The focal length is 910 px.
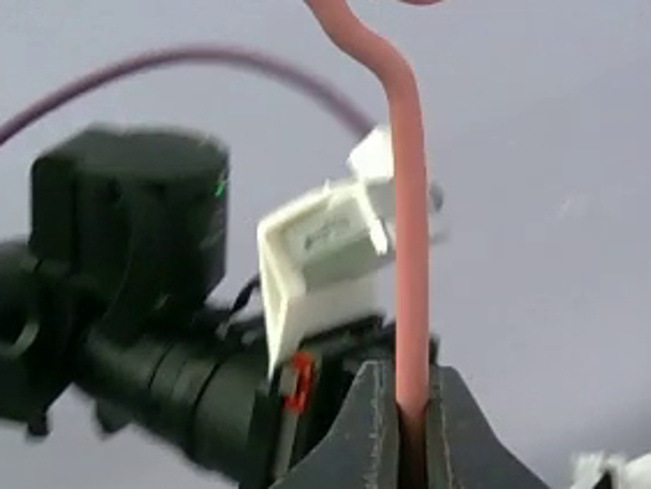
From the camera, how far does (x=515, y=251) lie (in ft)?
2.890

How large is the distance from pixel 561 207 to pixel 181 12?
0.399m

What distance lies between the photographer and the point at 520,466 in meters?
0.098

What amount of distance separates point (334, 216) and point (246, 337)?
0.080 m

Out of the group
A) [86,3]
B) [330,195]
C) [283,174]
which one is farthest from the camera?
[283,174]

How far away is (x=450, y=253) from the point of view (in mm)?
866

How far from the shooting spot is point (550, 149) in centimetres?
86.1

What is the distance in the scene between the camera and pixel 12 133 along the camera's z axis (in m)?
0.736

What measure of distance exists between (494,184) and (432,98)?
10.5cm

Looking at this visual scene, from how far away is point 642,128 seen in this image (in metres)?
0.876

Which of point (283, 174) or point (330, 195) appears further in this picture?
point (283, 174)

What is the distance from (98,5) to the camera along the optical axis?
74.2 cm

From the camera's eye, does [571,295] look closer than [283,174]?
No

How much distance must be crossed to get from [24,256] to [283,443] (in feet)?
0.480

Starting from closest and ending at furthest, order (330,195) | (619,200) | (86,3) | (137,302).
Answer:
1. (330,195)
2. (137,302)
3. (86,3)
4. (619,200)

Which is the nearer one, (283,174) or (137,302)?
(137,302)

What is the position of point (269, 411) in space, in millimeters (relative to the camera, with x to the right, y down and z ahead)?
(-18, 56, 305)

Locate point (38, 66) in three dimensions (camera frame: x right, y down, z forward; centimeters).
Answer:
(-22.3, -14.0, 74.3)

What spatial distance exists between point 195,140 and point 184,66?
0.423 meters

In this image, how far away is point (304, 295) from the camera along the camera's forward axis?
0.302 metres

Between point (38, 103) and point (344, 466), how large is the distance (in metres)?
0.696

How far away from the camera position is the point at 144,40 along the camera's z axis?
29.76 inches

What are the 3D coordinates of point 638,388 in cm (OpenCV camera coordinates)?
(34.2, 15.7, 95.8)
